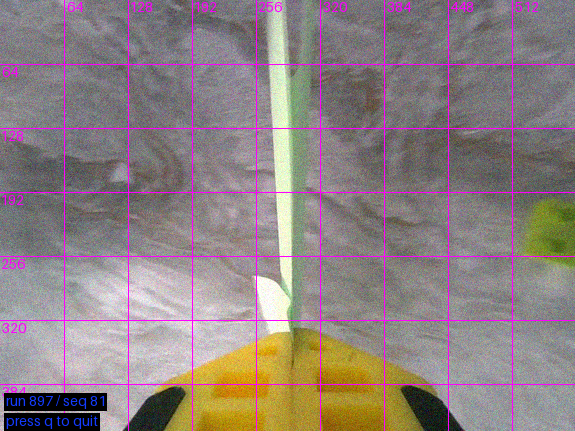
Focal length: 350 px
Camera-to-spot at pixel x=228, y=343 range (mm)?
241 mm.
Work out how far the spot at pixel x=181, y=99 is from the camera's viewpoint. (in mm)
272 mm.
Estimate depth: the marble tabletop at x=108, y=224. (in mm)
280 mm.
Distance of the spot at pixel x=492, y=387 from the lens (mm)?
194 mm.
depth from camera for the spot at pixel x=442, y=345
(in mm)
204 mm.
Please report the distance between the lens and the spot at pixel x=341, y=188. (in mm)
230 mm.
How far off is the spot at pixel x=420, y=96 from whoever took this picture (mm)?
221 mm.
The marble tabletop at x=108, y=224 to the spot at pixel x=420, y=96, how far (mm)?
250 mm.
